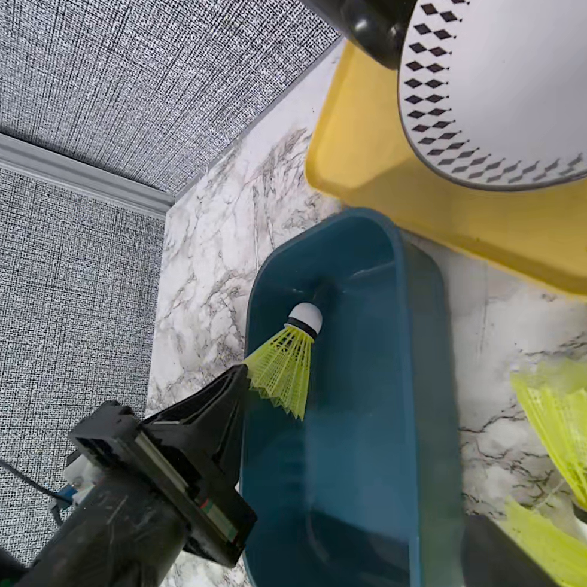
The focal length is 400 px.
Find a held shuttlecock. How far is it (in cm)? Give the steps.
Location: (284, 361)
Edges: (254, 351), (311, 362)
Apparent span = √((311 - 254)² + (362 - 351)²) = 58 px
Real span ≈ 4.6 cm
Distance = focal length × real span / apparent span = 400 × 4.6 / 58 = 31.7 cm
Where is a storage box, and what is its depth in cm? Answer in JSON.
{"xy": [425, 405], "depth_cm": 21.6}
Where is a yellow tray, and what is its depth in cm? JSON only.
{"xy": [499, 236], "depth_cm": 24.5}
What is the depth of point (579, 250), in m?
0.210
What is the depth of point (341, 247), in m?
0.309
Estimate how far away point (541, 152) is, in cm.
22.0
